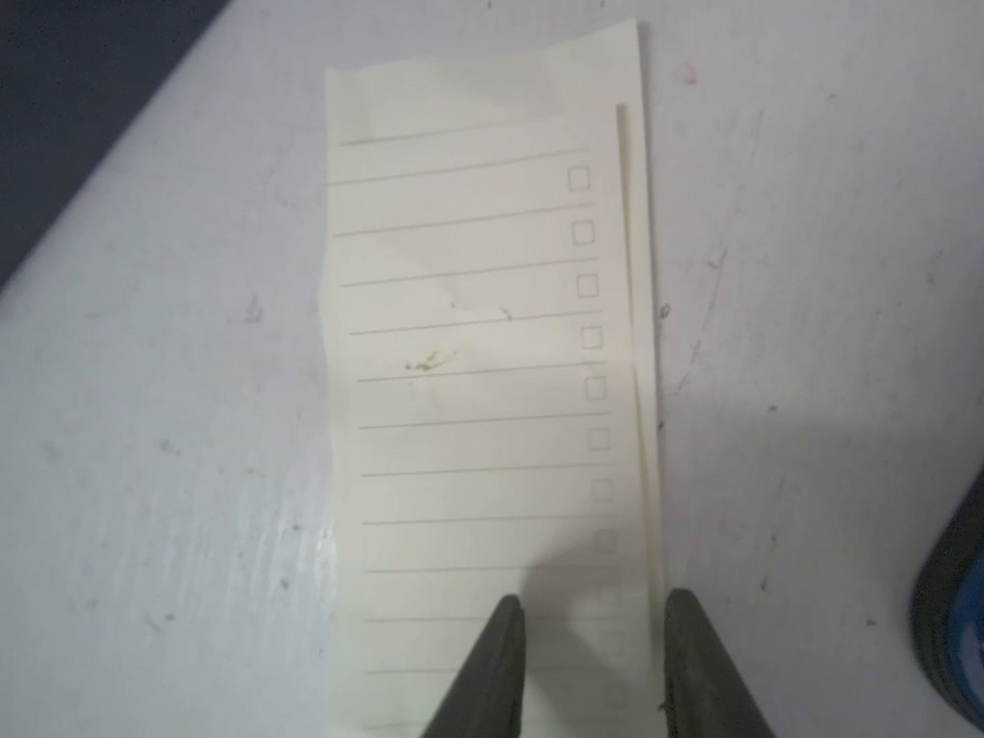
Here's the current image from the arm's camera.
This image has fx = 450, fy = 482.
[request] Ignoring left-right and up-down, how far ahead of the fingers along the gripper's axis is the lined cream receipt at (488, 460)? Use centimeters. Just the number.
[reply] 1.6
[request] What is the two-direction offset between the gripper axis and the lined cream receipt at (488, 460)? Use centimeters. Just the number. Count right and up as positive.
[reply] -2.0, 2.4
